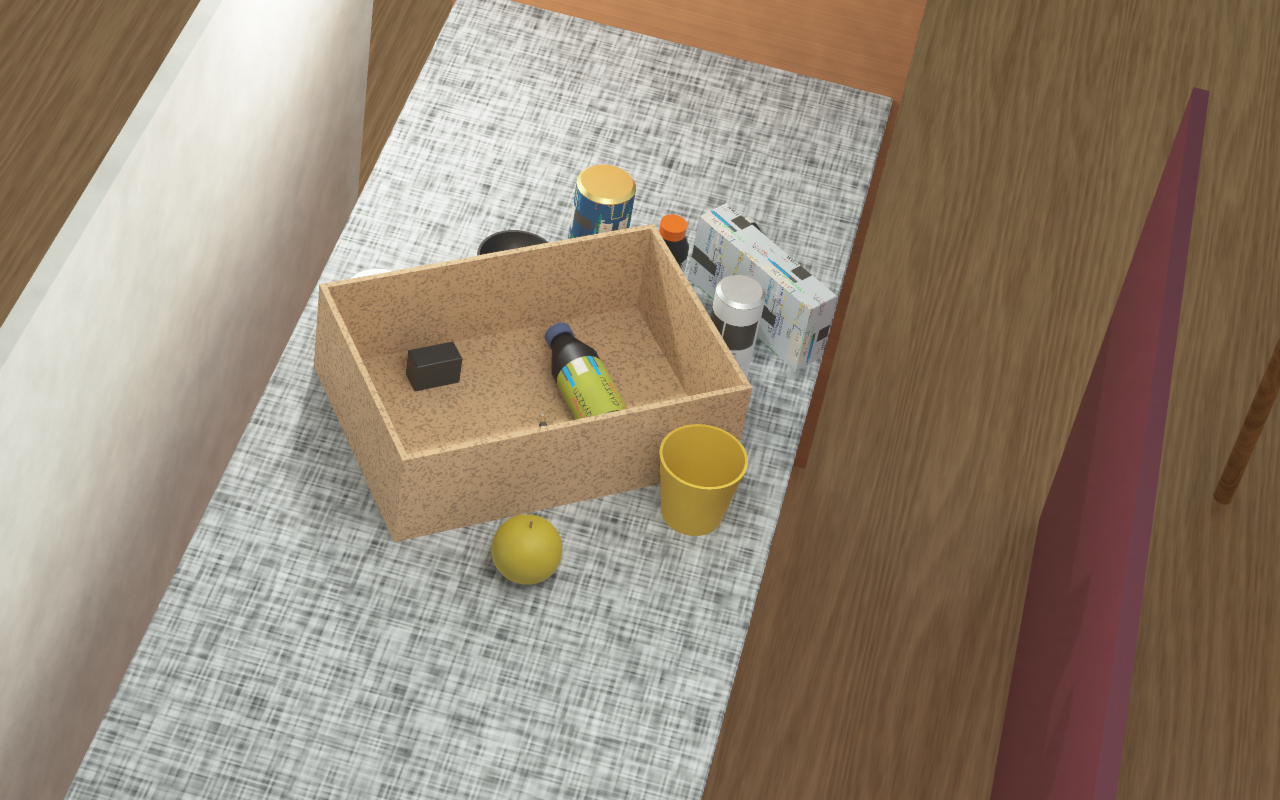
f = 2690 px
Input: How far away from the viewer does the bottle at <581, 375> sit?
[A] 9.3 ft
[B] 5.2 ft
[C] 29.4 ft
[D] 16.5 ft
Output: A
Input: The spot at <660, 127> — depth?
[A] 10.6 ft
[B] 2.2 ft
[C] 4.8 ft
Output: A
Input: Distance of the spot at <434, 339> relative to the bottle at <581, 375>?
[A] 0.6 ft
[B] 0.4 ft
[C] 0.9 ft
Output: A
Input: For this image, determine the depth of the box at <780, 277>.
[A] 16.4 ft
[B] 9.6 ft
Output: B
Input: What's the z-distance of the cup at <699, 477> from the camera?
[A] 4.6 ft
[B] 18.4 ft
[C] 2.3 ft
[D] 9.2 ft
Output: D
Input: Is the spot at <549, 498> or is the spot at <803, 761> the farther one from the camera?
[A] the spot at <803, 761>
[B] the spot at <549, 498>
Output: A
